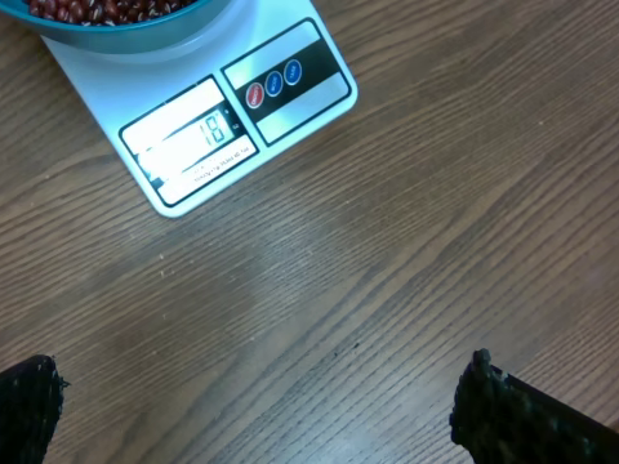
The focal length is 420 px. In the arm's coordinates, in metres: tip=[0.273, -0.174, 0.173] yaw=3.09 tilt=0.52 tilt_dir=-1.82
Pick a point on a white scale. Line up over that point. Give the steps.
White scale: pixel (203, 105)
Where the gripper would land: (232, 297)
Gap right in the picture ≈ -0.020 m
Gap up in the picture ≈ 0.119 m
Picture right, in the arm's axes = (cos(yaw), sin(yaw)) = (cos(3.09), sin(3.09)) = (-0.999, 0.052)
Picture up, in the arm's axes = (-sin(yaw), cos(yaw)) = (-0.052, -0.999)
Move = gap right · picture right + gap up · picture up = -0.020 · (-0.999, 0.052) + 0.119 · (-0.052, -0.999) = (0.014, -0.120) m
Goal = tip + move = (0.273, -0.174) + (0.014, -0.120) = (0.287, -0.294) m
Distance to move = √(0.014² + (-0.120)²) = 0.121 m
Lined up before the move (within 0.02 m)? 0.121 ≥ 0.02, so no
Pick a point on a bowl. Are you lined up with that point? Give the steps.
Bowl: pixel (148, 36)
Where the gripper would land: (232, 297)
Gap right in the picture ≈ -0.046 m
Gap up in the picture ≈ 0.136 m
Picture right, in the arm's axes = (cos(yaw), sin(yaw)) = (cos(3.09), sin(3.09)) = (-0.999, 0.052)
Picture up, in the arm's axes = (-sin(yaw), cos(yaw)) = (-0.052, -0.999)
Move = gap right · picture right + gap up · picture up = -0.046 · (-0.999, 0.052) + 0.136 · (-0.052, -0.999) = (0.039, -0.138) m
Goal = tip + move = (0.273, -0.174) + (0.039, -0.138) = (0.312, -0.312) m
Distance to move = √(0.039² + (-0.138)²) = 0.143 m
Lined up (within 0.02 m)? 0.143 ≥ 0.02, so no
